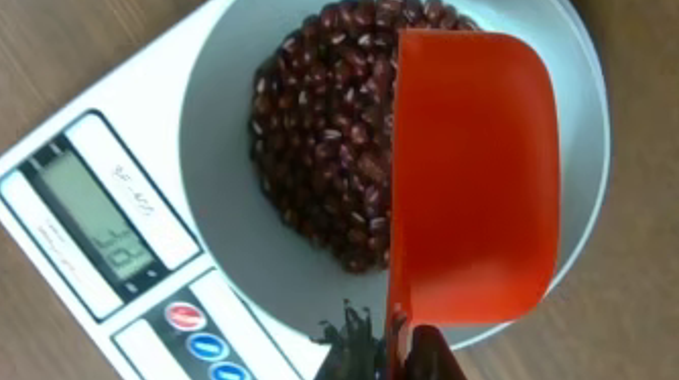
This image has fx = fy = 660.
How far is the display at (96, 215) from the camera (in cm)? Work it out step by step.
Real size ≈ 5.3 cm
Endpoints: (53, 159), (138, 271)
Size in pixels = sqrt((138 - 53)^2 + (271 - 159)^2) = 141 px
Distance from the camera = focal length * real size / size in pixels = 660 * 5.3 / 141 = 24.8 cm
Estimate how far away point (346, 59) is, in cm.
21.3
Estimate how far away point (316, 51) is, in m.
0.21
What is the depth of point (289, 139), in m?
0.22
